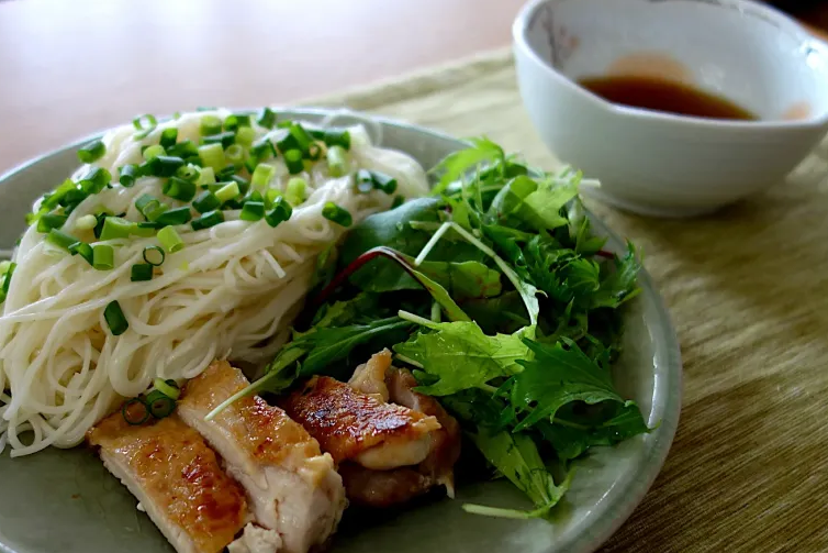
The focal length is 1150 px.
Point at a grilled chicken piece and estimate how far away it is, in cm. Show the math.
Position in the image: (267, 468)
Edge pixels: (208, 369), (315, 548)
Span in the image = √((315 − 208)² + (548 − 369)²) = 209 px
Physical span ≈ 5.3 cm
Depth = focal length × physical span ÷ span in the image = 1150 × 5.3 ÷ 209 = 29.2 cm
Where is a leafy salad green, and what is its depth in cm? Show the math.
Position in the image: (484, 317)
Edge pixels: (359, 224), (646, 429)
Span in the image = √((646 − 359)² + (429 − 224)²) = 353 px
Physical span ≈ 10.3 cm
Depth = focal length × physical span ÷ span in the image = 1150 × 10.3 ÷ 353 = 33.6 cm
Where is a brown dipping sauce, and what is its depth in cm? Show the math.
Position in the image: (663, 97)
Edge pixels: (580, 81), (756, 117)
Span in the image = √((756 − 580)² + (117 − 81)²) = 180 px
Physical span ≈ 6.9 cm
Depth = focal length × physical span ÷ span in the image = 1150 × 6.9 ÷ 180 = 44.1 cm
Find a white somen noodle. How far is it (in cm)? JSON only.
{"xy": [167, 317], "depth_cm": 33.8}
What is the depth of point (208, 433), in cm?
30.9
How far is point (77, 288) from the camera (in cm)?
33.0
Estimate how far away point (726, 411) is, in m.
0.351
